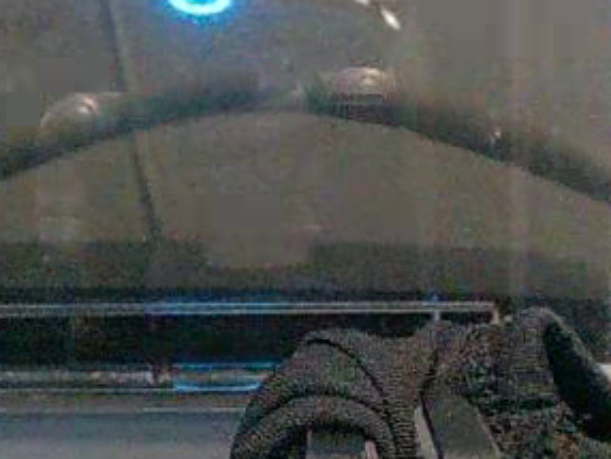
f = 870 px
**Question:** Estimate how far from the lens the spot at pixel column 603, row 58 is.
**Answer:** 268 mm

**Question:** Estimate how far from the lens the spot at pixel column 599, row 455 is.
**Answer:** 114 mm

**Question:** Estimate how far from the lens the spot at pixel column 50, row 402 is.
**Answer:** 277 mm

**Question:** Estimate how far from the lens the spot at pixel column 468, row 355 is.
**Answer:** 120 mm

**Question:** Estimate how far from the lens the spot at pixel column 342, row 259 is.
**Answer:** 288 mm

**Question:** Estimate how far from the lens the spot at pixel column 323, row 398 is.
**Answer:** 101 mm

